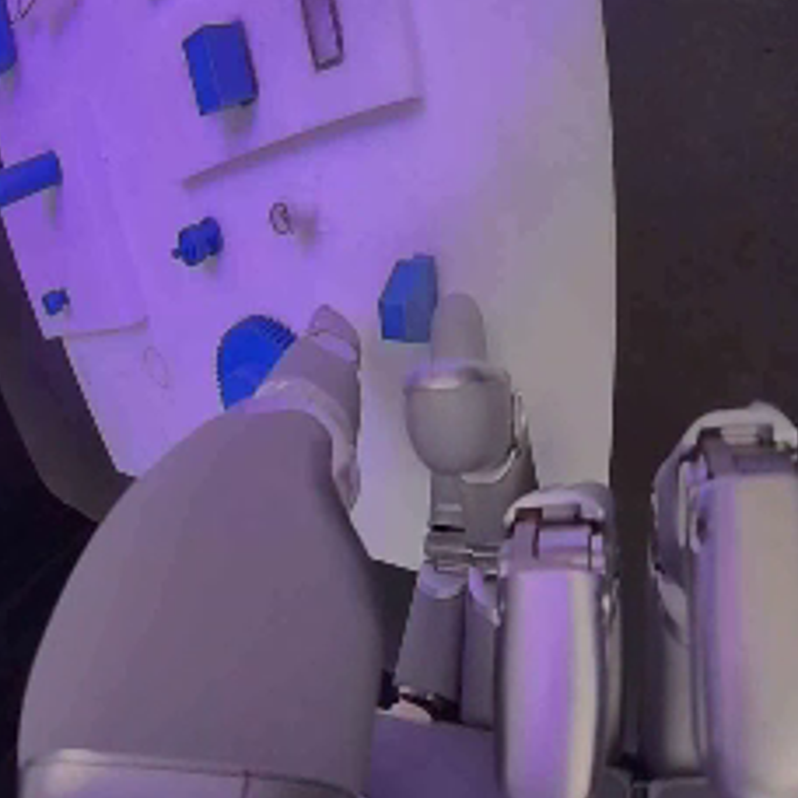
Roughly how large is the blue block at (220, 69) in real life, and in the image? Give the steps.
Real span ≈ 2.4 cm
Opposite edges: (210, 24), (229, 106)
Apparent span = √((229 − 210)² + (106 − 24)²) = 84 px
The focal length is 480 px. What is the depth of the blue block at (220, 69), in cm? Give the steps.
Distance from the camera = focal length × real span / apparent span = 480 × 2.4 / 84 = 13.7 cm
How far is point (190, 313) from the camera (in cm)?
23.2
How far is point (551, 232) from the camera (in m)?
0.132
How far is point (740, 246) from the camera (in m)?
0.107
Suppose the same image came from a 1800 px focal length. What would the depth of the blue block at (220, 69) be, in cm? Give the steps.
Distance from the camera = focal length × real span / apparent span = 1800 × 2.4 / 84 = 51.4 cm
